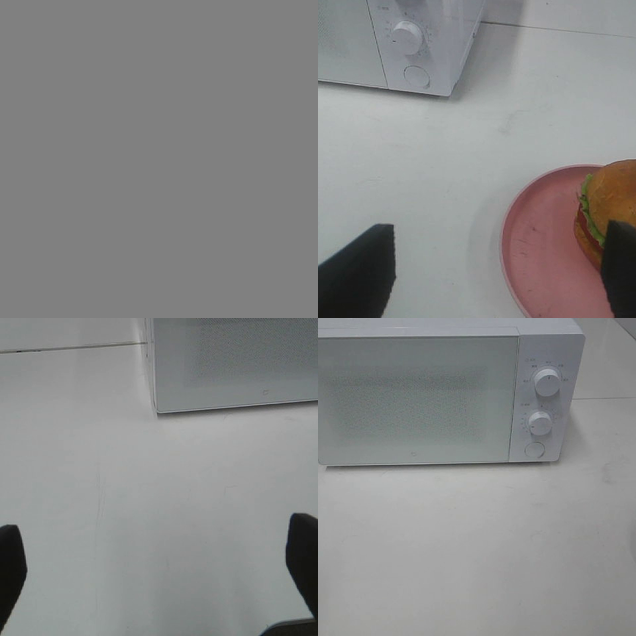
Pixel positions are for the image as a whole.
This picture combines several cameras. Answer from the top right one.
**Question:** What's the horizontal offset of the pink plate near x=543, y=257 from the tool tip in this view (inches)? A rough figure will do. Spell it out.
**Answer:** Two inches right.

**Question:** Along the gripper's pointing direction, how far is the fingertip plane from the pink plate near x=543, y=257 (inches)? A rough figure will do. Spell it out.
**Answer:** Nine inches.

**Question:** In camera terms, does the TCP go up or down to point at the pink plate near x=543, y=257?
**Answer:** Down.

